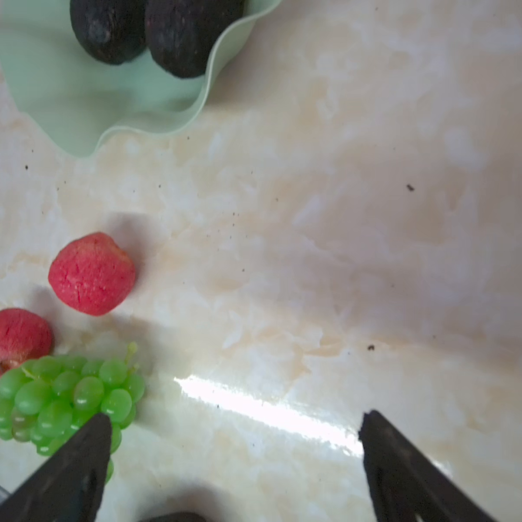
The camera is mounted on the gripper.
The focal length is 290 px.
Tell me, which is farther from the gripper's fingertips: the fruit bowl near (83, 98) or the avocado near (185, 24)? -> The fruit bowl.
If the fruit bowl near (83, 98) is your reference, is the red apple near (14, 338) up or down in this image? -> Down.
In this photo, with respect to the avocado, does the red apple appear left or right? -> Left.
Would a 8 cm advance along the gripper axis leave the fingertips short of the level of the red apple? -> Yep.
